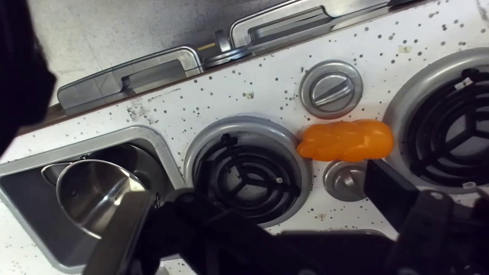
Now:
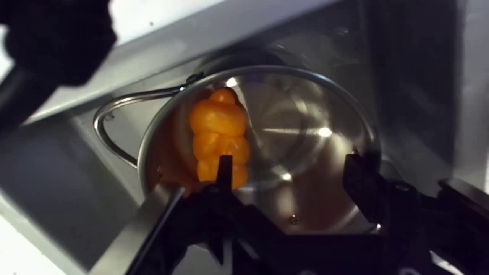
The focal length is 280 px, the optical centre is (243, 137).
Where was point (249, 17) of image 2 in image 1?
[94, 140]
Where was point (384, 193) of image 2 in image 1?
on the gripper
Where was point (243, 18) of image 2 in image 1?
[92, 140]
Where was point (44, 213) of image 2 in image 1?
[26, 205]
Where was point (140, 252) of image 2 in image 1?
on the gripper
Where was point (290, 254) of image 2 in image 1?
on the gripper
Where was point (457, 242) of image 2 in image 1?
on the gripper
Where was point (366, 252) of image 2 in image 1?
on the gripper
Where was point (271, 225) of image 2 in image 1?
on the gripper
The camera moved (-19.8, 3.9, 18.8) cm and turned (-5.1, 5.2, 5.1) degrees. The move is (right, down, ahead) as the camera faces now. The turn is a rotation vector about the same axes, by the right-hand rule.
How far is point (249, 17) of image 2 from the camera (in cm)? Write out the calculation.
Same point in image 1: (94, 140)
Lens distortion: small
Without the rotation = (94, 140) rotated by (5.1, -5.2, -5.1) degrees = (59, 130)
Disparity in x = 59 - 249 = -190 px
Pixels from centre = 59 - 243 = -184 px
Depth = (focal length * move right - pixels from centre * move ahead) / disparity = (280 * (-19.8) - (-184) * 18.8) / (-190) = (-5544 - (-3459.2)) / (-190) = -2084.8 / (-190) = 11.0 cm
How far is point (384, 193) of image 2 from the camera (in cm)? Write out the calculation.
Same point in image 1: it moves with the camera, so can't triangulate
Depth: about 12.2 cm
